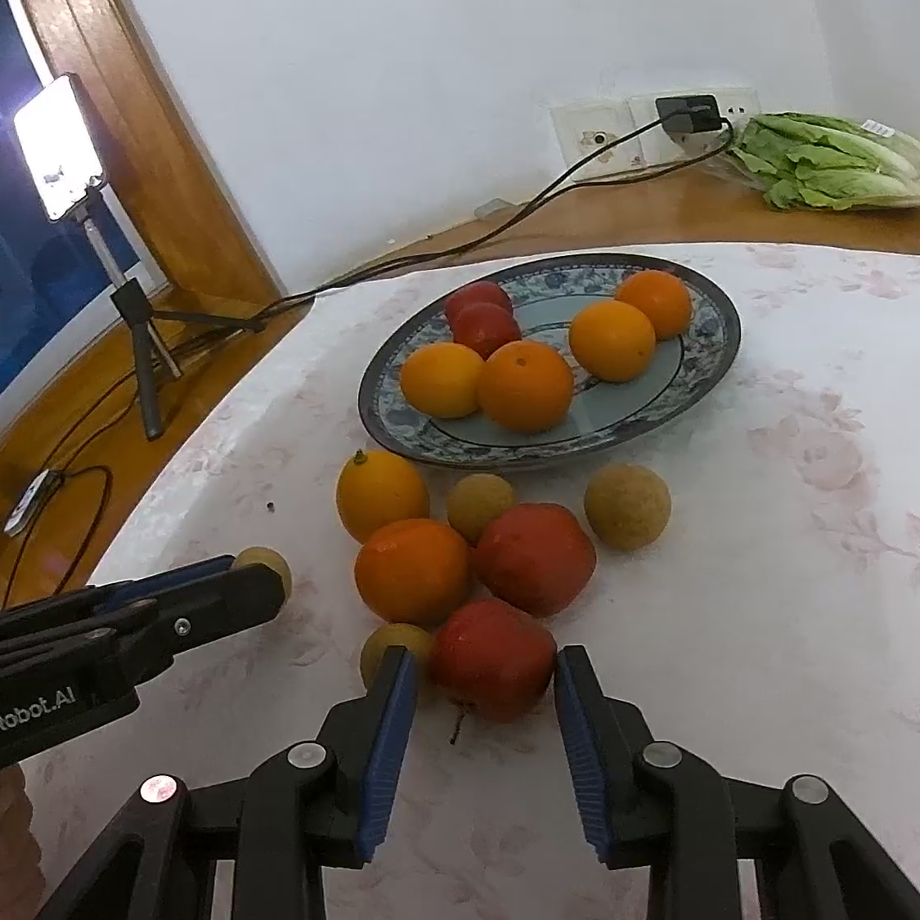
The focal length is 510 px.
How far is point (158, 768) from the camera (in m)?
0.149
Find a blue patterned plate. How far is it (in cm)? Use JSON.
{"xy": [548, 289], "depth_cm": 26.0}
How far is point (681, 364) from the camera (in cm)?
18.8
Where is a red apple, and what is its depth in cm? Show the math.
Location: (493, 655)
Opposite edges: (441, 628), (545, 690)
Size in the image = √((545 - 441)² + (690 - 628)²) = 121 px
Physical size ≈ 2.9 cm
Depth = focal length × physical size / size in the image = 510 × 2.9 / 121 = 12.2 cm
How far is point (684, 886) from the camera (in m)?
0.048
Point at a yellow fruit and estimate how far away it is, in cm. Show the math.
Location: (379, 489)
Opposite edges: (337, 506), (418, 473)
Size in the image = √((418 - 337)² + (506 - 473)²) = 87 px
Physical size ≈ 2.9 cm
Depth = focal length × physical size / size in the image = 510 × 2.9 / 87 = 17.0 cm
